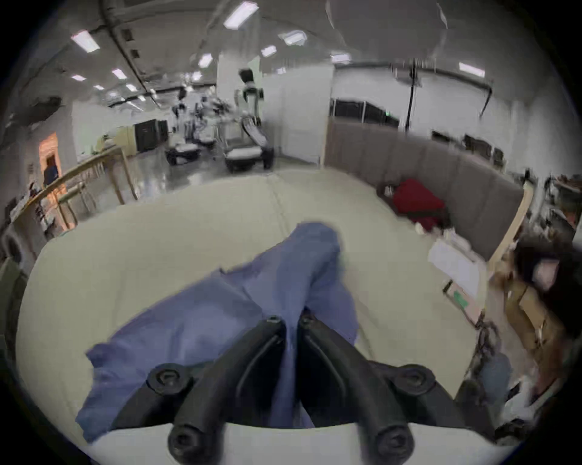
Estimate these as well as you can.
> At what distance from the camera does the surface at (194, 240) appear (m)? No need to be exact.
0.42 meters
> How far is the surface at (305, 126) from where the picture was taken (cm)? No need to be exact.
242 centimeters
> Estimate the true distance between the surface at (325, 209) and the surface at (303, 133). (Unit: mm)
2478 millimeters
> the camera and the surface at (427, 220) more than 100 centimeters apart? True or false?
False
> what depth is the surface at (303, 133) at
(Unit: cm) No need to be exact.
252 centimeters
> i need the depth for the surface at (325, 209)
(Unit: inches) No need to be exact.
23 inches
